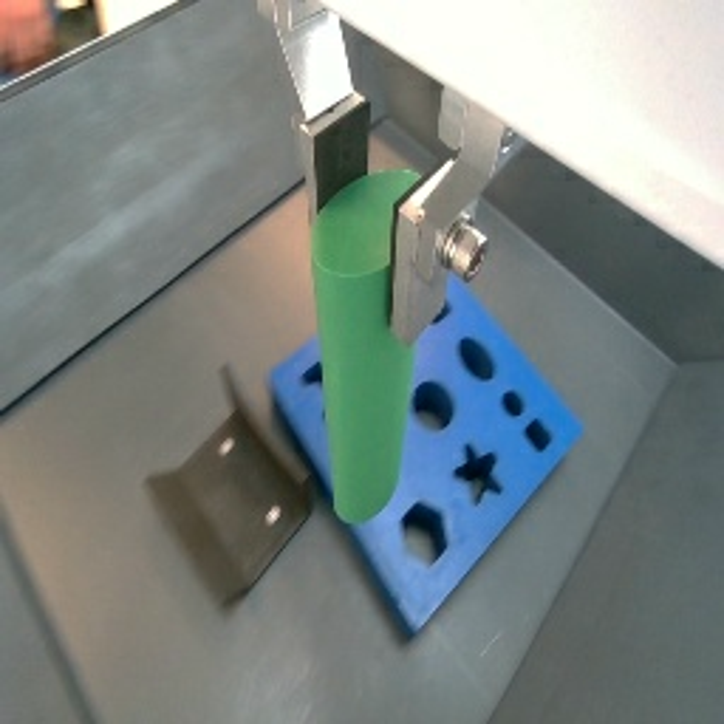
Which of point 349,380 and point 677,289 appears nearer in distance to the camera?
point 349,380

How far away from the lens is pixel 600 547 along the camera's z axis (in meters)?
0.42

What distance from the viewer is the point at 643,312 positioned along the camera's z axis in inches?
21.22

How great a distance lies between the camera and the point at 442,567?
37.7 centimetres

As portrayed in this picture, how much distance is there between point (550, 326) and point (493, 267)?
9.2 cm

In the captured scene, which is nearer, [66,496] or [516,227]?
[66,496]

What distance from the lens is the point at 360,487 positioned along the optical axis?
0.22m

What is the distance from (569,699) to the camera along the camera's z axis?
347 millimetres

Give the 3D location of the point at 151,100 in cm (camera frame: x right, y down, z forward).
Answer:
(-24.4, -23.7, 52.7)

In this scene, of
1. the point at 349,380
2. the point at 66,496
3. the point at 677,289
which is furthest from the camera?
the point at 677,289

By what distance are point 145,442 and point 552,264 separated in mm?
530

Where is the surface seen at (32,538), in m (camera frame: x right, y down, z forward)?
(-0.310, 0.128, 0.422)

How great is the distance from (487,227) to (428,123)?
152 mm

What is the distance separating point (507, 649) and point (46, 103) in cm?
63.0

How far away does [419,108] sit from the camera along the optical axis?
656 mm

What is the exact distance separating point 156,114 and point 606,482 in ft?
1.99

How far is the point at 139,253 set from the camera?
530 mm

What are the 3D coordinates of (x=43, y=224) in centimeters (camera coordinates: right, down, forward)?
(-34.2, -11.4, 48.2)

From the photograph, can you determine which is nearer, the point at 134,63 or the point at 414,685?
the point at 414,685

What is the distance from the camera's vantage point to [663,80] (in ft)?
0.20

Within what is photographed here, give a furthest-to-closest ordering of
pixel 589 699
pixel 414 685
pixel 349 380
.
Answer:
1. pixel 414 685
2. pixel 589 699
3. pixel 349 380

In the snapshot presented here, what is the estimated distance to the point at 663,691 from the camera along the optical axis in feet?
1.04

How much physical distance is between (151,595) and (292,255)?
1.098 feet
